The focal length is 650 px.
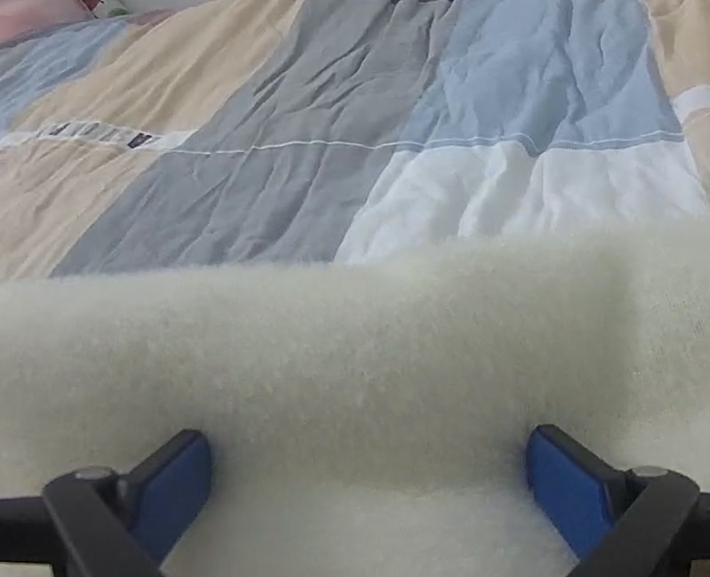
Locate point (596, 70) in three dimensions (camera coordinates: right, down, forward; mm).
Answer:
(153, -138, 383)

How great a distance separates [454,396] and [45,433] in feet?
0.31

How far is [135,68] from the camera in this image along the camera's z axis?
1.821ft

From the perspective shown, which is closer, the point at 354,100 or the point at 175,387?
the point at 175,387

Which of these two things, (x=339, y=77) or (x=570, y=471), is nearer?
(x=570, y=471)

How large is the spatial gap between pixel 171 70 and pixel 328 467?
0.49 metres

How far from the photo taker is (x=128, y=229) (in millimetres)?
352

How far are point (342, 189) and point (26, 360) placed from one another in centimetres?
21.4

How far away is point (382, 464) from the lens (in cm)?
13.3

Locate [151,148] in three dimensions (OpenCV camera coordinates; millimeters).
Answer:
(-140, -96, 432)

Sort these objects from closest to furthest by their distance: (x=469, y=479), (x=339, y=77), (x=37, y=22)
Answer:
(x=469, y=479) < (x=339, y=77) < (x=37, y=22)

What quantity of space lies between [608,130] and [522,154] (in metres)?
0.05

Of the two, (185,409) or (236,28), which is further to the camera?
(236,28)

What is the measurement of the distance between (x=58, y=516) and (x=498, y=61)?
410mm

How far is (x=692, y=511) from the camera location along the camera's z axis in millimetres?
80

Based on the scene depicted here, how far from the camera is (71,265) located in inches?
13.06

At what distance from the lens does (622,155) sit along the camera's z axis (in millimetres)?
288

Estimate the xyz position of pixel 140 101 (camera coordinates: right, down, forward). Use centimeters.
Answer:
(-17.5, -15.2, 50.4)

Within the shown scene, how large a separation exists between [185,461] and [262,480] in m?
0.02

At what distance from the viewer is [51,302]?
15.7 centimetres

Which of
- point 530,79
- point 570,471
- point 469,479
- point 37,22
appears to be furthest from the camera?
point 37,22

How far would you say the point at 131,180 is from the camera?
39.9 centimetres

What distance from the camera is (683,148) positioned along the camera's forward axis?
0.28 meters
